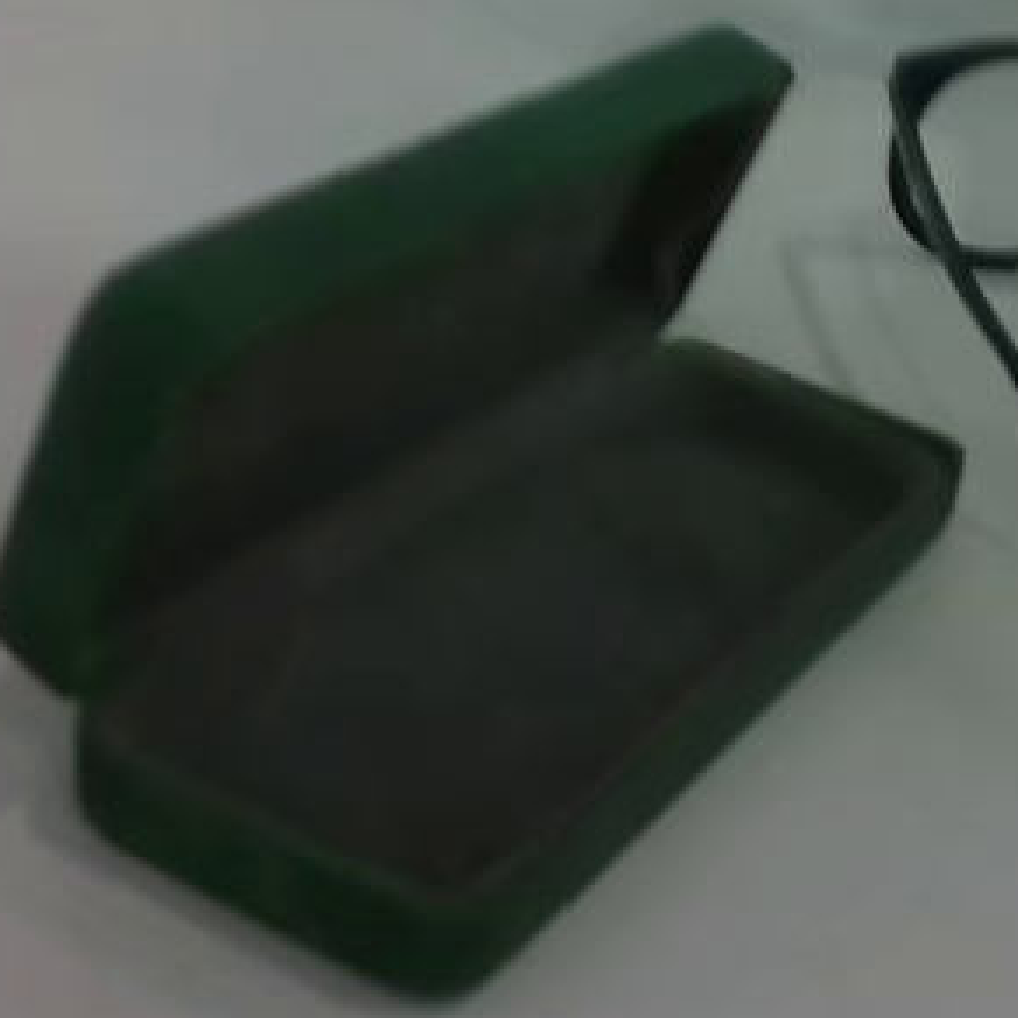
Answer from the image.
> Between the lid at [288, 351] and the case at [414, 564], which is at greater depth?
the case
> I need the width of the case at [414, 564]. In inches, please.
roughly 3.8 in
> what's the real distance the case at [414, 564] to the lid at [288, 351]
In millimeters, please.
roughly 70 mm
